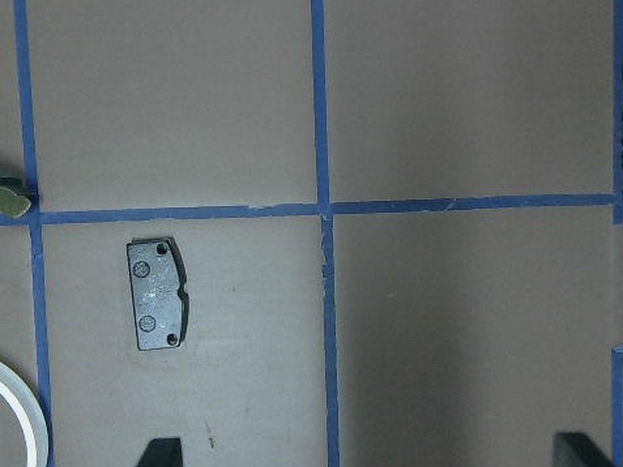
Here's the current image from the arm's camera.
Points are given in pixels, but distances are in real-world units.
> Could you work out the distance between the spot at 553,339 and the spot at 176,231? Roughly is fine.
About 33 centimeters.
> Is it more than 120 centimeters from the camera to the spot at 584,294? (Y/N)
N.
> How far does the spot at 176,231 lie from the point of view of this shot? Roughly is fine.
About 50 centimeters.
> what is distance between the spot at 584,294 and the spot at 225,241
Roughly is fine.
About 30 centimeters.
